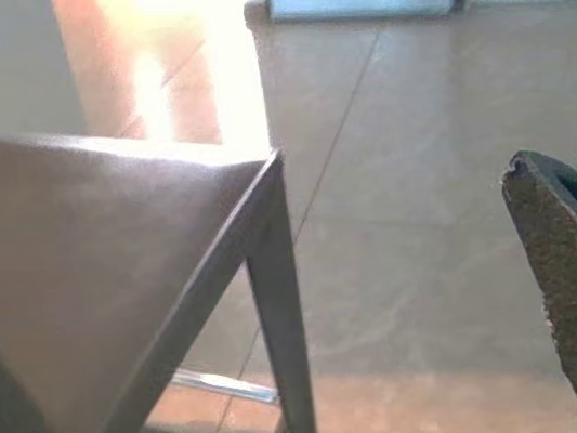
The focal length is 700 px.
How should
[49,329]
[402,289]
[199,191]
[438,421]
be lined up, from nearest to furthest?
[49,329]
[199,191]
[438,421]
[402,289]

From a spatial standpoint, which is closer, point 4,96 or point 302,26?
point 4,96

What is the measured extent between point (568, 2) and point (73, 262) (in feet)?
6.688

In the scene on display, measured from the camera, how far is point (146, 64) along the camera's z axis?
2249 mm

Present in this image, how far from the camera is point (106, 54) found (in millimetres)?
2363

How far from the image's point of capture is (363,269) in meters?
1.372

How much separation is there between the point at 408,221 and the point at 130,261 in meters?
0.997

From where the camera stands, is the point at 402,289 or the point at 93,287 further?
the point at 402,289

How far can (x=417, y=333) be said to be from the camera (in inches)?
48.41

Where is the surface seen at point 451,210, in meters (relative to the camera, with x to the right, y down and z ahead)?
(0.325, -0.013, 1.482)

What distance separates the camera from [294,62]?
6.951 ft

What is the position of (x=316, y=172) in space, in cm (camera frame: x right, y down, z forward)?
(6.0, -10.2, 164.3)

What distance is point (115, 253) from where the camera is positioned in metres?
0.551

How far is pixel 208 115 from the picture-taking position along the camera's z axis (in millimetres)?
1928

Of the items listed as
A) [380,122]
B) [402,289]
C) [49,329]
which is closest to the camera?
[49,329]

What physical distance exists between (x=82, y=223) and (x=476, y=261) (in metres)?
0.932

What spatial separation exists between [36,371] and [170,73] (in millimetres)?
1820

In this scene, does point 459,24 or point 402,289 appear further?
point 459,24

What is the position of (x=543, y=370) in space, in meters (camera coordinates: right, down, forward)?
(0.390, 0.239, 1.156)

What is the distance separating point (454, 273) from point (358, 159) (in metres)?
0.432

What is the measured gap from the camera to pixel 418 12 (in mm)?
2309

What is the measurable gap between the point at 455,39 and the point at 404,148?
58.3 centimetres

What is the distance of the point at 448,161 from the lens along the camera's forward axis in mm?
1622
